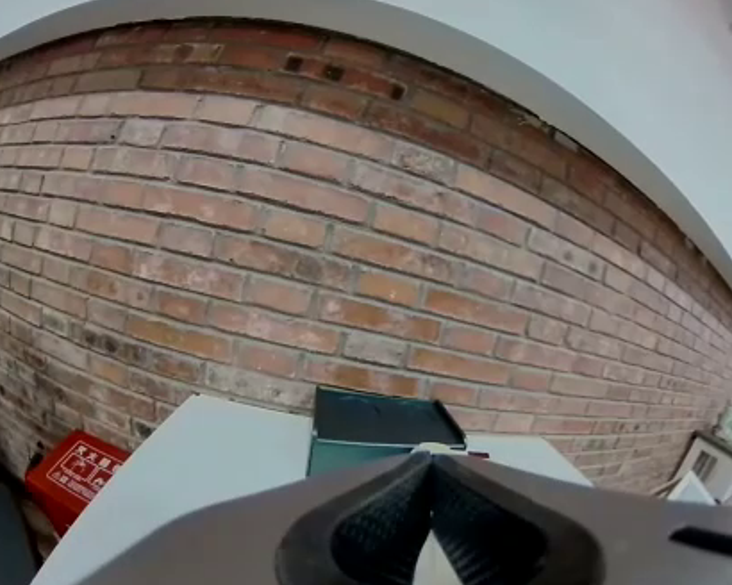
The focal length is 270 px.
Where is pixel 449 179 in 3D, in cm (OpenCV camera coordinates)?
(14.4, -21.2, 46.5)

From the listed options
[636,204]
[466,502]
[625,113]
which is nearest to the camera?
[466,502]

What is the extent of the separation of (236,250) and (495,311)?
0.495m

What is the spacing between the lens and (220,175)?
1.502ft

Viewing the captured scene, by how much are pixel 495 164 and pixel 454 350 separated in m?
0.378

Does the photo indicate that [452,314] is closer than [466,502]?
No

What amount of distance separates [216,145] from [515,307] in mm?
647

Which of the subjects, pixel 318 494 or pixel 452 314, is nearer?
pixel 318 494

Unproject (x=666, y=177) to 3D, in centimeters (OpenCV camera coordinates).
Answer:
(60.6, -27.4, 33.0)

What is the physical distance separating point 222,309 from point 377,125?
0.423 meters

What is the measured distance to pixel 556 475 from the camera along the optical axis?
1.292 feet

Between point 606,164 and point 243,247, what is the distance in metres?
0.803

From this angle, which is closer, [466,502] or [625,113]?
[466,502]

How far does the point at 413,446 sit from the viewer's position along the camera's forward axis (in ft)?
1.182

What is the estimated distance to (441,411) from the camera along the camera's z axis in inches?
18.54

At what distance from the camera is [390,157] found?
45.9 centimetres

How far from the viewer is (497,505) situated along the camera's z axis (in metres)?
0.056

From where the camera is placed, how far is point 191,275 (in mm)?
473

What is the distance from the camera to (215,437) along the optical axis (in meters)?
0.387

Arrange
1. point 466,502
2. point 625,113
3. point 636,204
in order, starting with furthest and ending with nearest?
point 636,204, point 625,113, point 466,502

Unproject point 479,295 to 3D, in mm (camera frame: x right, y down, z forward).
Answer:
(217, 3, 489)

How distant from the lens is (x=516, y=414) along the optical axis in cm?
52.2

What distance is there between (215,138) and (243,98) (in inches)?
3.39
